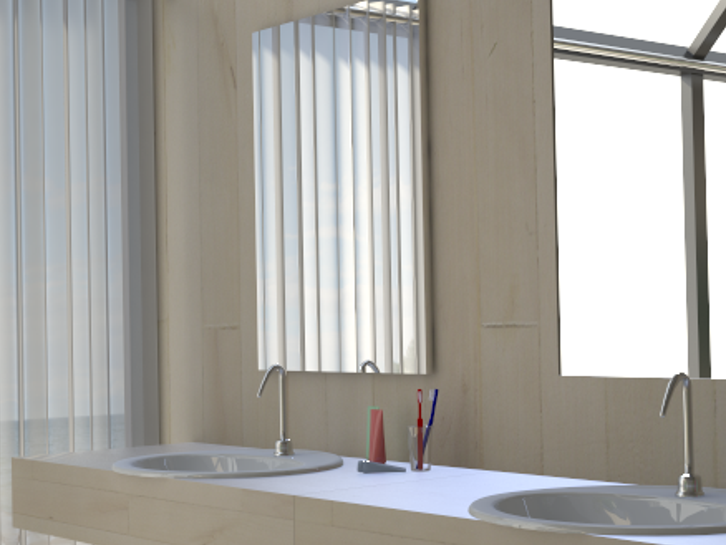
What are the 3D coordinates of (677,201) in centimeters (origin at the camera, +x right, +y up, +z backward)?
(59, 13, -274)

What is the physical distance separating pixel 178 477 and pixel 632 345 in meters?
1.00

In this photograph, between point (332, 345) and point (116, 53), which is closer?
point (332, 345)

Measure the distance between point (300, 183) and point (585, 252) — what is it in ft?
3.10

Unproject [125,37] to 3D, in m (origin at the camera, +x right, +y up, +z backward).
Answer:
(-0.65, 0.64, -4.03)

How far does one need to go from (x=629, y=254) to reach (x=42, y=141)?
1731 mm

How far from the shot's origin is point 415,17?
3292 millimetres

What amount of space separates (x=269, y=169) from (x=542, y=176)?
0.95 meters

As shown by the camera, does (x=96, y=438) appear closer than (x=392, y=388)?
No

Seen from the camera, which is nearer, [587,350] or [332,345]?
[587,350]

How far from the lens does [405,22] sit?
332 centimetres

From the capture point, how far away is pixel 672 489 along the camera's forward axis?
8.60 feet

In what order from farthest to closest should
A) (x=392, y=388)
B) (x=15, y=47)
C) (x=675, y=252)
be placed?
(x=15, y=47)
(x=392, y=388)
(x=675, y=252)

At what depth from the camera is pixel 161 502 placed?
3.16 metres

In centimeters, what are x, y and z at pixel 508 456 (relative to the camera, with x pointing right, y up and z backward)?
(31, -39, -309)

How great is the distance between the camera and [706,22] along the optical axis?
269cm

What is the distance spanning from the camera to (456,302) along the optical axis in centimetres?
322

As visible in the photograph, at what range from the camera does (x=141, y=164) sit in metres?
4.08

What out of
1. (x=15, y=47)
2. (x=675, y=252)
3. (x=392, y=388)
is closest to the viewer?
(x=675, y=252)

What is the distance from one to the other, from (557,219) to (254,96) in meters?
1.10

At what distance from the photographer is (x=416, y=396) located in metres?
3.32

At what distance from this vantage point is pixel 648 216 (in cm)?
280

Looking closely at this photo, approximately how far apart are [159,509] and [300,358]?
0.62m
